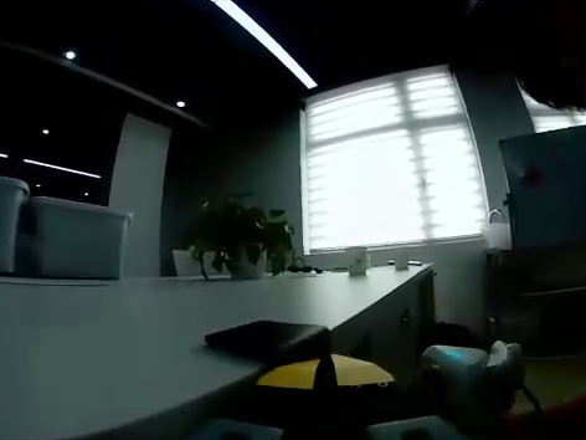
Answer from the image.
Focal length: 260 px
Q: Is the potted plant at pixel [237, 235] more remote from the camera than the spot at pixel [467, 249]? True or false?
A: false
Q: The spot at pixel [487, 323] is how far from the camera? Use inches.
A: approximately 55.9 inches
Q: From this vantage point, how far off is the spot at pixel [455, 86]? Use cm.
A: approximately 201.1 centimetres
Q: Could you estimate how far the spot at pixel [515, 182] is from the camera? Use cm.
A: approximately 95.0 centimetres
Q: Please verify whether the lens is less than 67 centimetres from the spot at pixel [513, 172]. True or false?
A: false
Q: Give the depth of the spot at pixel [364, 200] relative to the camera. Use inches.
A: approximately 93.5 inches
